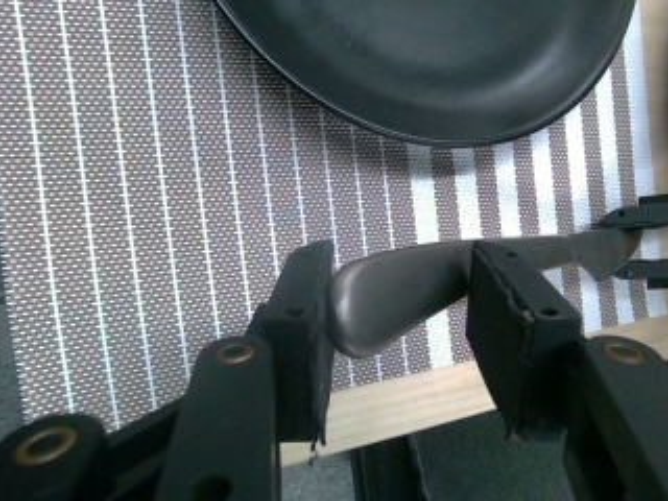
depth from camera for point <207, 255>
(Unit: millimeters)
About 176 mm.
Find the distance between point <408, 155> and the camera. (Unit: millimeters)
About 199 mm.
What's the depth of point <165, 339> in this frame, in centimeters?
About 17.2 cm.
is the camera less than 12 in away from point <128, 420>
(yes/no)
Yes.
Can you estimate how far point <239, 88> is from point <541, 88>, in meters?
About 0.130 m.
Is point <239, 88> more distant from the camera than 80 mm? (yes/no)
Yes.
